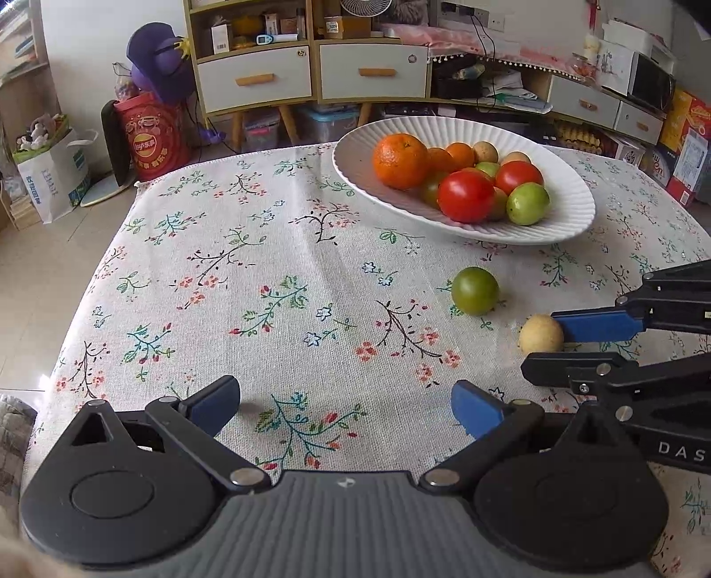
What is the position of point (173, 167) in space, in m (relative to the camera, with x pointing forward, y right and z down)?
(1.034, -0.640, -0.506)

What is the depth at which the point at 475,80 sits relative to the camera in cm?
89.3

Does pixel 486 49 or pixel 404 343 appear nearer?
pixel 404 343

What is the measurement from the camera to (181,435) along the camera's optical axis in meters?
0.07

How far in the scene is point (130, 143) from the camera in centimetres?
92.4

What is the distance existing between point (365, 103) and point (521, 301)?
104.3 centimetres

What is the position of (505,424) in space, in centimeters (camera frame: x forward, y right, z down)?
(8.1, 4.5, 3.4)

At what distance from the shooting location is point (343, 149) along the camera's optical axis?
0.785ft

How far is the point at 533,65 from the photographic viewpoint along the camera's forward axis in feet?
2.75

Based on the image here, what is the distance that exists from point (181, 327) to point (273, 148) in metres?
1.07

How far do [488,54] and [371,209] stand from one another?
3.577 ft

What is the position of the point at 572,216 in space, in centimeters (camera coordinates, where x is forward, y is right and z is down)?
(18.5, 15.7, -6.1)

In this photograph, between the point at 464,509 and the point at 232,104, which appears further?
the point at 232,104

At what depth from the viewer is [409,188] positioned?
218 mm

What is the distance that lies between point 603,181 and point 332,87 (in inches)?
34.57

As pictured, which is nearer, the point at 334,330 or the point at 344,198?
the point at 334,330

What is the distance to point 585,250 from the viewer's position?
211 mm

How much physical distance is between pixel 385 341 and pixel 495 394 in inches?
2.48

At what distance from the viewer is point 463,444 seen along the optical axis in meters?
0.13

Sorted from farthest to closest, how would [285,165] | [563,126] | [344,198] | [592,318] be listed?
1. [563,126]
2. [285,165]
3. [344,198]
4. [592,318]

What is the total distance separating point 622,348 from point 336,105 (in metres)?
1.13

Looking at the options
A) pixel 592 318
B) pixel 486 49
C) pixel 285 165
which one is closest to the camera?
pixel 592 318

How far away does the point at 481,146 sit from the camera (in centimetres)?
24.7
